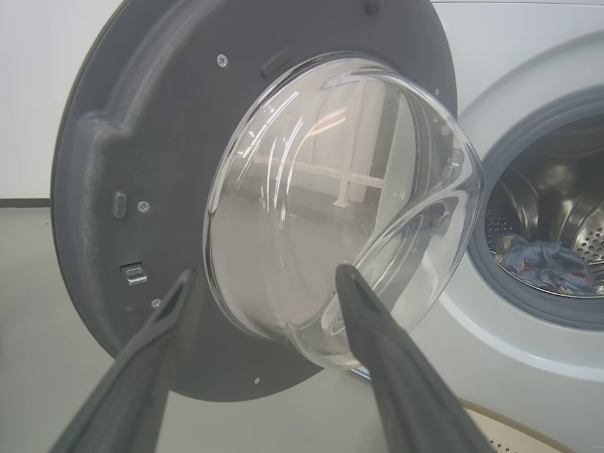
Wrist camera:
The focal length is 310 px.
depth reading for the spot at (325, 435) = 56cm.
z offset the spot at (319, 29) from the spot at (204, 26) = 5cm.
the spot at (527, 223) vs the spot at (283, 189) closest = The spot at (283, 189).
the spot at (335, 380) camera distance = 68cm.
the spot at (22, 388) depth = 53cm.
